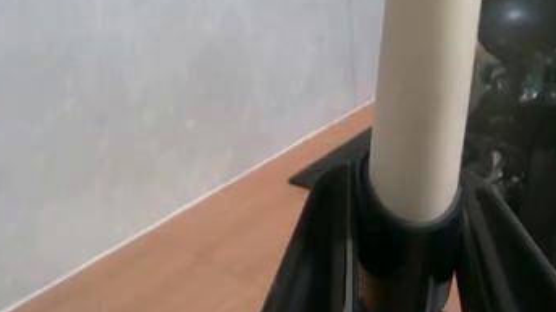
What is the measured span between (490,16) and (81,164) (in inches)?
32.02

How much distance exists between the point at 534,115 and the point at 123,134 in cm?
61.3

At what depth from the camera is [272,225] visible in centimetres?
69.9

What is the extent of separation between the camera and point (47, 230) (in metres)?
0.633

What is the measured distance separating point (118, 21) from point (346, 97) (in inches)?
19.35

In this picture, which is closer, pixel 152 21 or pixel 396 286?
pixel 396 286

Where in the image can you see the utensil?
(427, 44)

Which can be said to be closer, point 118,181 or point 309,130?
point 118,181

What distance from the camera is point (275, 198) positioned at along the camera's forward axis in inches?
30.03

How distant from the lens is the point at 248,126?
0.840 metres

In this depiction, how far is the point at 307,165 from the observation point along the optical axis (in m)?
0.855

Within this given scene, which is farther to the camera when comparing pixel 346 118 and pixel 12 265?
pixel 346 118

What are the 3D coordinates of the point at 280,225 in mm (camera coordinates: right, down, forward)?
(4, 91, 696)

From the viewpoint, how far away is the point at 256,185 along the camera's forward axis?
0.806 meters

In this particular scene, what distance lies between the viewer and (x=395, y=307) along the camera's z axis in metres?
0.107

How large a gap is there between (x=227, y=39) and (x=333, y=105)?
29.7 cm

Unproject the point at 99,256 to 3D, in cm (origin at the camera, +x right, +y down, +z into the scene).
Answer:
(-21.6, 12.5, 68.3)

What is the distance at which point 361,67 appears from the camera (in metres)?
1.036
